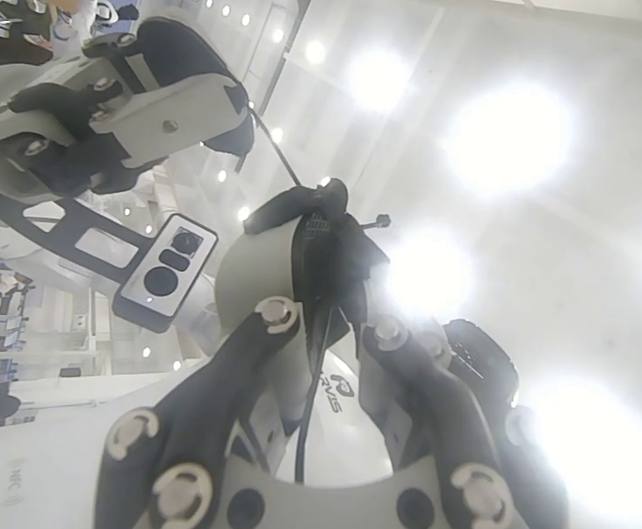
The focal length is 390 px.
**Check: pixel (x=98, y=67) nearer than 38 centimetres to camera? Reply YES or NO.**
YES

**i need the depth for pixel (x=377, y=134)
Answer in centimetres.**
Its depth is about 453.9 centimetres.

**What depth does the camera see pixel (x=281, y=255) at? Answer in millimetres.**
It's 112 millimetres away.

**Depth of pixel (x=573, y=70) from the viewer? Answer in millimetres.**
The depth is 3090 millimetres.

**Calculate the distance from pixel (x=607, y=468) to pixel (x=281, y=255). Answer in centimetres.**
About 356.4 centimetres.

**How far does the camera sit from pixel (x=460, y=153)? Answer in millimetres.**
The camera is 3850 millimetres from pixel (x=460, y=153).

